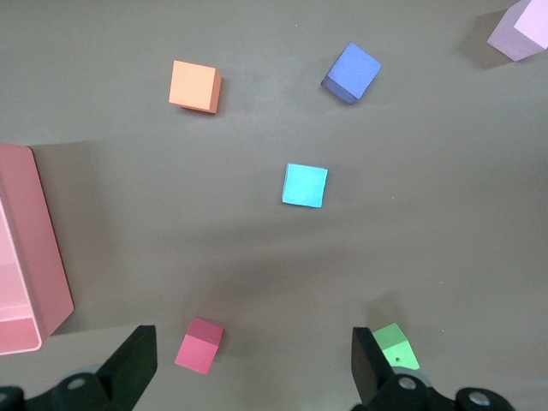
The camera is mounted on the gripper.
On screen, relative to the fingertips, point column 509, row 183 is higher.
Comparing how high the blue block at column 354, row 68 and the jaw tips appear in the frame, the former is higher.
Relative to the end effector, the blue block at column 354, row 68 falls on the right.
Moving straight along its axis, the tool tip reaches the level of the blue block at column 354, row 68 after 0.33 meters.
